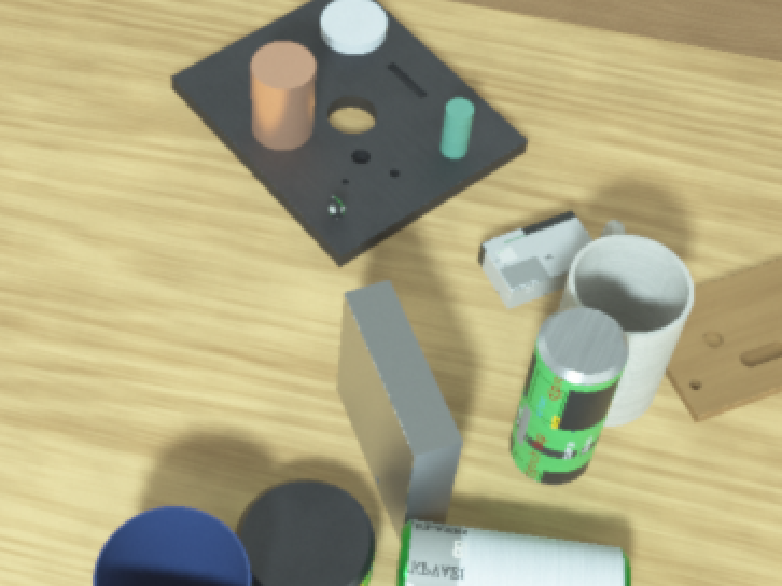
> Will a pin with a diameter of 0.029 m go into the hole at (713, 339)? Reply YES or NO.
NO
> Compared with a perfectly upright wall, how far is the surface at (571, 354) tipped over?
about 90 degrees
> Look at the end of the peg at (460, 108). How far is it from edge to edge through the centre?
about 0.020 m
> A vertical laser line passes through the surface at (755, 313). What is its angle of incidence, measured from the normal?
about 0 degrees
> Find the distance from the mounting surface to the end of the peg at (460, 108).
about 0.044 m
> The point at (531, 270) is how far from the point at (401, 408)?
about 0.212 m
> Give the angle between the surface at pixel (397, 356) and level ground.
about 0 degrees
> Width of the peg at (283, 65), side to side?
about 0.045 m
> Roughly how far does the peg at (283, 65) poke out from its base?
about 0.067 m
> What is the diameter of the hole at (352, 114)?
about 0.037 m
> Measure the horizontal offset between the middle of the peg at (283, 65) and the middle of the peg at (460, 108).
about 0.127 m
